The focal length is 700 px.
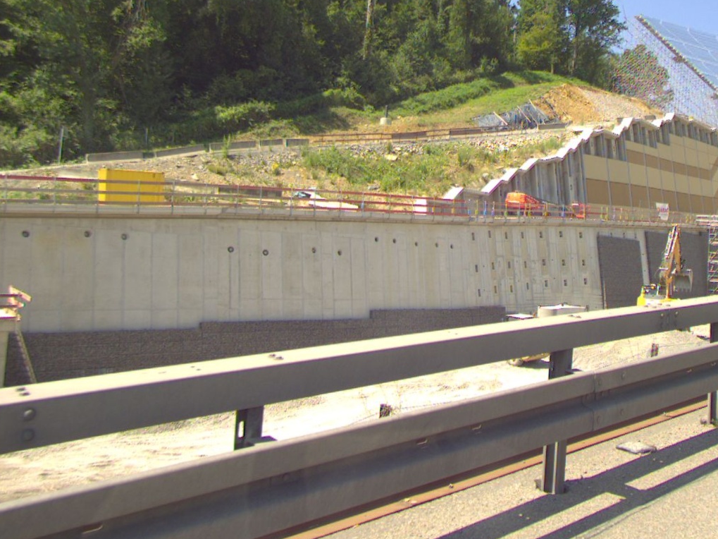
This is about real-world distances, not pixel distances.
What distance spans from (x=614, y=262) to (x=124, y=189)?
146ft

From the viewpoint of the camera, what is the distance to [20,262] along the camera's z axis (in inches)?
1179

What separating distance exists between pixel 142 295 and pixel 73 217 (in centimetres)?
455

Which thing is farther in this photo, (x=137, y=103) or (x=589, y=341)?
(x=137, y=103)

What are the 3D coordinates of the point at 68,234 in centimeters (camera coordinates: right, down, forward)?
(-1258, -149, 3123)

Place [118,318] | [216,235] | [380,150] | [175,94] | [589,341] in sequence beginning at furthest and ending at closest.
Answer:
[175,94], [380,150], [589,341], [216,235], [118,318]

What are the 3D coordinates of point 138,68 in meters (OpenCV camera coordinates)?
(-19.84, -17.57, 63.39)

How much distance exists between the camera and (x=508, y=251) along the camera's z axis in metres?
52.6

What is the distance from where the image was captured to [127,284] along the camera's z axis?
3270cm

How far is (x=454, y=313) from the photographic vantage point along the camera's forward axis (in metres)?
46.0

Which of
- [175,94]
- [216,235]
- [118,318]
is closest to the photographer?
[118,318]

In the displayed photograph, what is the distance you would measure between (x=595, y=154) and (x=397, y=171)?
23.1 meters

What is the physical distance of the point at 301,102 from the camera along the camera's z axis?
73274 millimetres

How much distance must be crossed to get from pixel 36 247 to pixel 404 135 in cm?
3998

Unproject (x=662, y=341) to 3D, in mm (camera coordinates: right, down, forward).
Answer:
(18106, 4110, 41095)

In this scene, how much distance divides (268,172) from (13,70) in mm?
24894

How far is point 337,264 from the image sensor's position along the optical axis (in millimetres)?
40475

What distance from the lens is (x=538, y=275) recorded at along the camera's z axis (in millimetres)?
55594

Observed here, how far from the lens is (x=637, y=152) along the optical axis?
7582cm

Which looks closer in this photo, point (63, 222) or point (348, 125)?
point (63, 222)

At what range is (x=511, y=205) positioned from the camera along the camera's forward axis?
200 ft

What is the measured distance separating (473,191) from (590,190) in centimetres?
1686

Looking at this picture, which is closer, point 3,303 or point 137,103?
point 3,303
